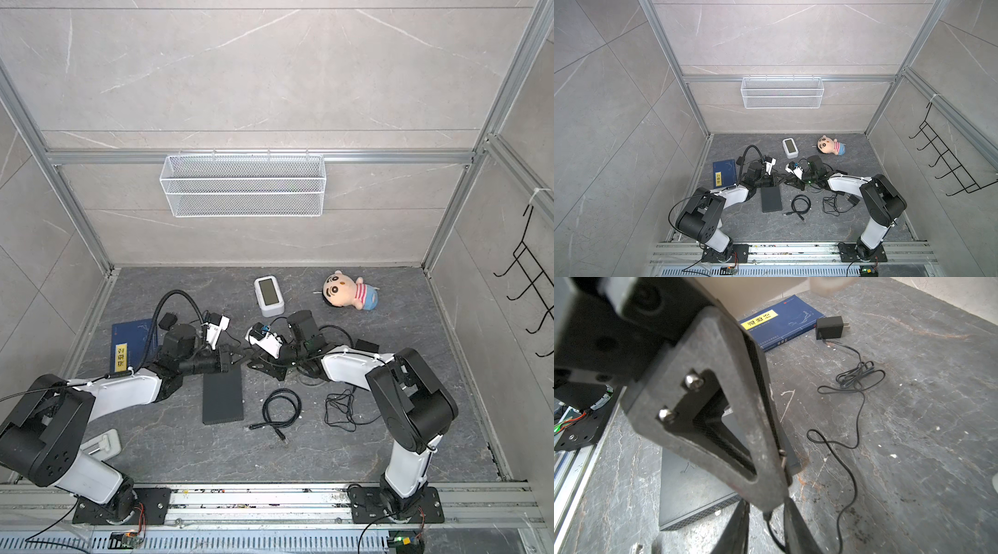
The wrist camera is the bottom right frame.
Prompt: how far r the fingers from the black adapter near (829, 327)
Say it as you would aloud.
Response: thirty-two centimetres

